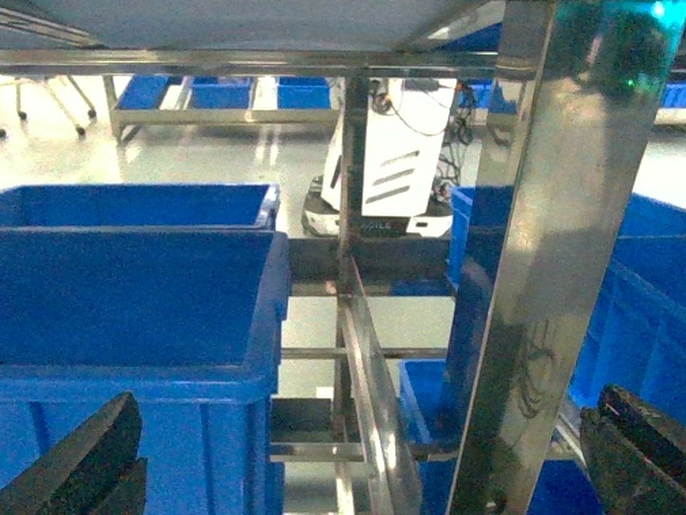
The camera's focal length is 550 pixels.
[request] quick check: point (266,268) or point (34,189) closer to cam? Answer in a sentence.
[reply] Pretty sure it's point (266,268).
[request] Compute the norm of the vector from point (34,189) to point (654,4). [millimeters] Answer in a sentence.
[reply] It's about 985 millimetres.
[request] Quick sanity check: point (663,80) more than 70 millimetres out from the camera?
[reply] Yep.
